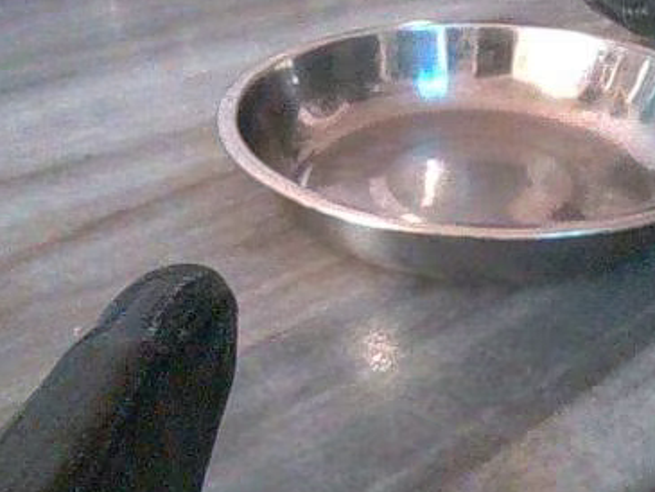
(1) How far away does the surface at (13, 112) sit from the point where this was shot in mm?
Solution: 303 mm.
(2) Find out if the surface at (104, 259) is farther than 100 mm from the camera
Write 1 for yes and 0 for no.
Solution: 1
(3) Based on this photo, what's the distance between the plate @ (485, 137) and the surface at (652, 189) in mm?
Solution: 61 mm.
(4) Tell me the distance from the camera to the plate @ (485, 137). Measure in mm.
Solution: 251 mm.
(5) What is the distance between the camera and the surface at (652, 478) in mm?
Solution: 132 mm.
